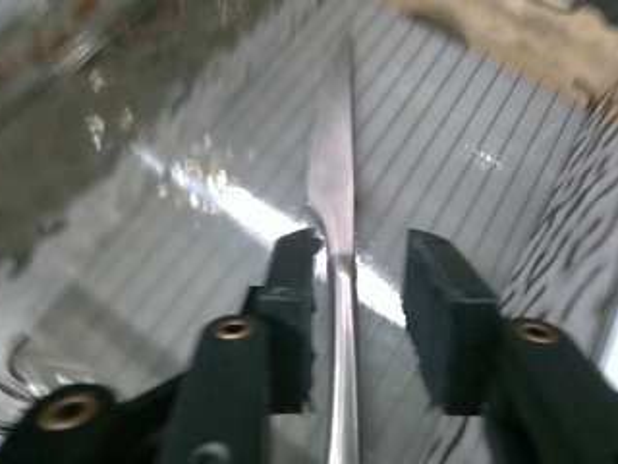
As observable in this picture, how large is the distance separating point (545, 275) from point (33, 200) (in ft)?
0.656

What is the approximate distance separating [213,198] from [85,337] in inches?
2.90

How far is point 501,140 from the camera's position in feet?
0.641

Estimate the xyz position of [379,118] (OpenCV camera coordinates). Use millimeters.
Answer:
(34, -54, 199)

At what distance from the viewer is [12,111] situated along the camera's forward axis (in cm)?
19.1

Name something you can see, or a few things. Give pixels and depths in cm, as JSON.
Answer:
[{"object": "knife", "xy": [335, 240], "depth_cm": 17.5}]

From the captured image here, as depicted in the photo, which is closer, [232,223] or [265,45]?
[232,223]

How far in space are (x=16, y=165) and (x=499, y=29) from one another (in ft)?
0.762

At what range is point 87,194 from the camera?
0.577 ft

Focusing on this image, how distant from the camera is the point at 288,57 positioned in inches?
8.22

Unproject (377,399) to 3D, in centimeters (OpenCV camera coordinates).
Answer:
(2.5, 6.1, 15.3)

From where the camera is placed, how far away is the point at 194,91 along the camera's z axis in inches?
7.61

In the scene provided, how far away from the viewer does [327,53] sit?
21.1 centimetres

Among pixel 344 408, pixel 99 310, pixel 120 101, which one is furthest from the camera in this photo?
pixel 120 101

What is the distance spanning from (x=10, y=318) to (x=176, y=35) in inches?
5.67

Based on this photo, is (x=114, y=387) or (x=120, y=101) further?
(x=120, y=101)

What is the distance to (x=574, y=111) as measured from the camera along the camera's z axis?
201 mm

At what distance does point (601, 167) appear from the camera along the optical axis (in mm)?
150
